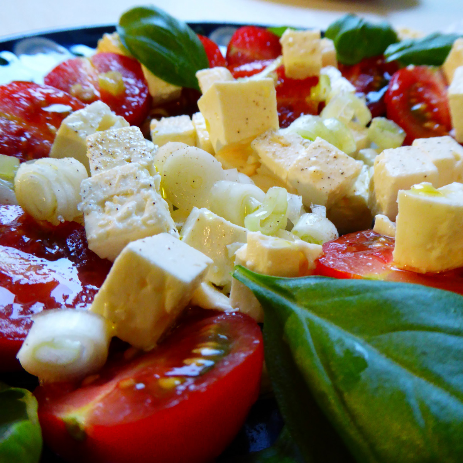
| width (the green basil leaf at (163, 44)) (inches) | 0.7 |
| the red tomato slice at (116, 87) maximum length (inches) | 1.2 |
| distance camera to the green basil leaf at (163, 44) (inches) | 8.4 |
